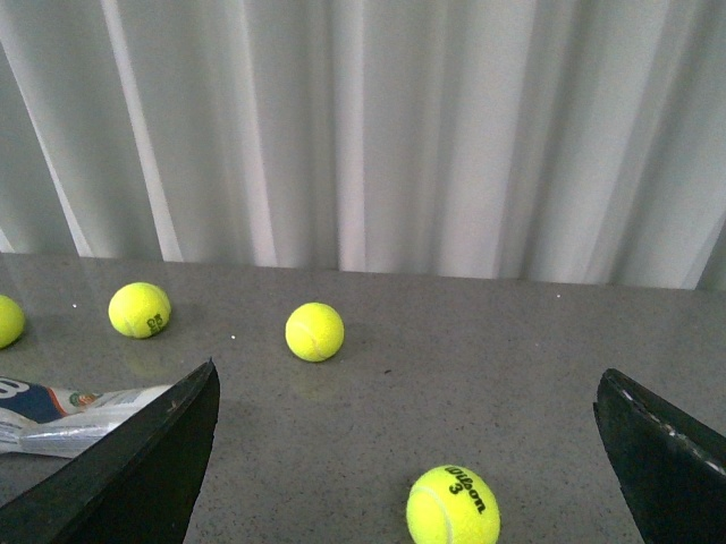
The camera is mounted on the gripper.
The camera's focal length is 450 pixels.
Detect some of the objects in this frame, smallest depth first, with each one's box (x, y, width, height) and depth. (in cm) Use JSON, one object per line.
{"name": "yellow tennis ball", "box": [406, 466, 94, 78], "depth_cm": 30.4}
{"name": "plastic snack bag", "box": [0, 376, 171, 82], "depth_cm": 38.7}
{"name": "yellow tennis ball", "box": [286, 303, 58, 59], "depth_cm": 50.0}
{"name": "yellow tennis ball", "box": [108, 282, 63, 57], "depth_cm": 53.2}
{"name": "yellow tennis ball", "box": [0, 295, 25, 54], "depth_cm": 54.6}

